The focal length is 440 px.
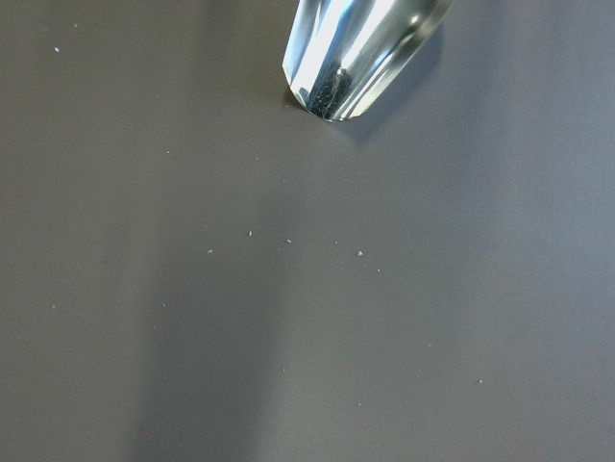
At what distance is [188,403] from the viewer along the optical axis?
319mm

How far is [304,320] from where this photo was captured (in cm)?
31.8

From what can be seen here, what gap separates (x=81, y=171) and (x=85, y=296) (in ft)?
0.30

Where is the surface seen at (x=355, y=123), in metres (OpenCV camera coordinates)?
(0.034, -0.077, 0.323)

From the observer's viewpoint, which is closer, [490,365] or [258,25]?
[490,365]

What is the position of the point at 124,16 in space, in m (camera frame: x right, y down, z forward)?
(-0.140, -0.161, 0.336)

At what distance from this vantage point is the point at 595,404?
0.30m

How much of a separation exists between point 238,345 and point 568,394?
0.761ft

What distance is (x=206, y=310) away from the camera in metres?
0.32

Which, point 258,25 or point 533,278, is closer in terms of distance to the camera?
point 533,278

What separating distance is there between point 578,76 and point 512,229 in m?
0.12

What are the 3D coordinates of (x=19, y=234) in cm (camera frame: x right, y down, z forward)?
(-21.6, 0.4, 33.1)

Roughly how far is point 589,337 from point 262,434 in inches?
9.37

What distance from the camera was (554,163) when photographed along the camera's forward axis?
0.32m

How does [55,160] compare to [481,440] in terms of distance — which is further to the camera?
[55,160]

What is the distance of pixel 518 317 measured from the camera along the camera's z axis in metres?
0.31

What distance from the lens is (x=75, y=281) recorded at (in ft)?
1.07

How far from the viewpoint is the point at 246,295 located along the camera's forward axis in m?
0.32

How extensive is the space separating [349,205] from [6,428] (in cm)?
30.0

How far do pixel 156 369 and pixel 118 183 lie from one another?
0.455 feet

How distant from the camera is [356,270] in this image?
31.8 centimetres
